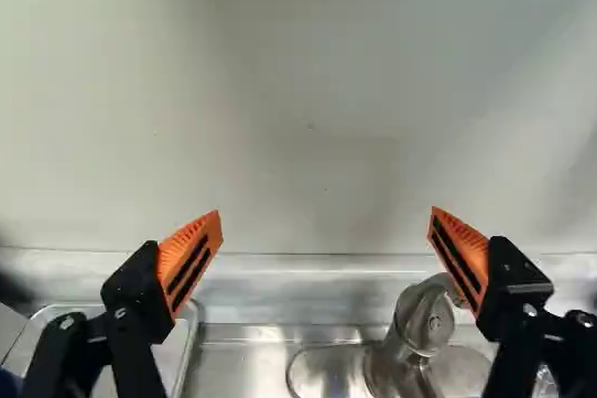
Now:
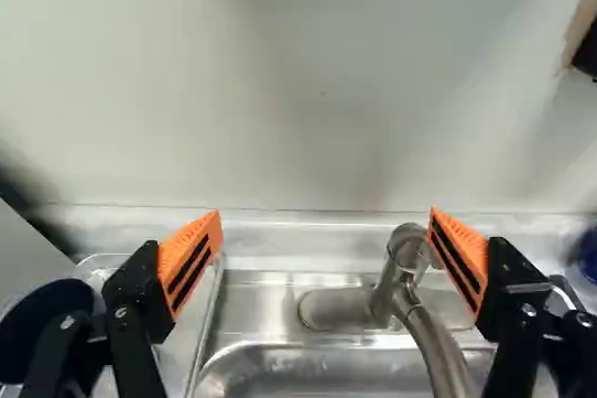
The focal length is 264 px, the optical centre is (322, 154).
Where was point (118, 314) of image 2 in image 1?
on the gripper
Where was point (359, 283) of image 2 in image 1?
[359, 339]
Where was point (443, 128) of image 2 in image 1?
[461, 165]
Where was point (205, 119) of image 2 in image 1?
[167, 156]
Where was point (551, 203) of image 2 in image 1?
[581, 242]
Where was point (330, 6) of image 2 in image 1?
[320, 18]
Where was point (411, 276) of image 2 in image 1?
[425, 359]
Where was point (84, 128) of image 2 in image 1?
[22, 166]
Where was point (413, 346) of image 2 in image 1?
out of view
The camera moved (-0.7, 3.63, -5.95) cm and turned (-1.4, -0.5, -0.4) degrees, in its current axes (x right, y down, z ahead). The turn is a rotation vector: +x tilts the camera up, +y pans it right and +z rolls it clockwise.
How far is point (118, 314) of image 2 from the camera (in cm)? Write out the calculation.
Same point in image 1: it moves with the camera, so can't triangulate
Depth: about 10.1 cm
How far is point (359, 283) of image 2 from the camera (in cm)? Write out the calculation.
Same point in image 1: (359, 339)
Lens distortion: small
Without the rotation = (359, 339) rotated by (1.4, 0.5, 0.4) degrees = (359, 330)
Parallax in y = 330 - 283 = 47 px
Pixels from centre = 330 - 154 = 176 px
Depth = (focal length * move down - pixels from centre * move ahead) / parallax = (264 * 3.63 - 176 * (-5.95)) / 47 = (958.32 - (-1047.2)) / 47 = 2005.52 / 47 = 42.7 cm
